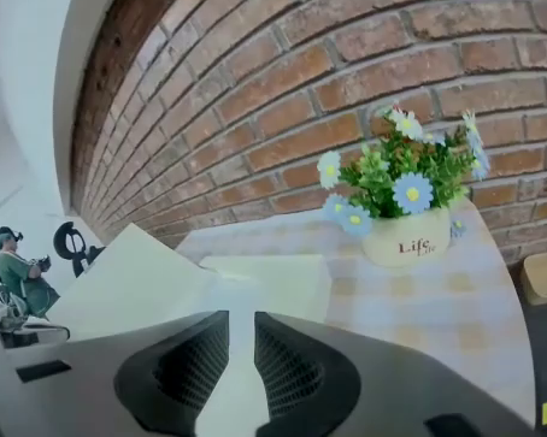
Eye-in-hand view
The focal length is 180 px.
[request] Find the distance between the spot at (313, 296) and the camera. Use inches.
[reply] 8.0
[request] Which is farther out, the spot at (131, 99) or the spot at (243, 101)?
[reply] spot at (131, 99)
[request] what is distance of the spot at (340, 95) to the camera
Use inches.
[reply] 10.3
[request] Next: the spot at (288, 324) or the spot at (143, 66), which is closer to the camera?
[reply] spot at (288, 324)
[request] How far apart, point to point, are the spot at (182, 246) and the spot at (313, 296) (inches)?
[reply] 22.5
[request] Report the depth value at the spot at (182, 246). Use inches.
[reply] 24.5
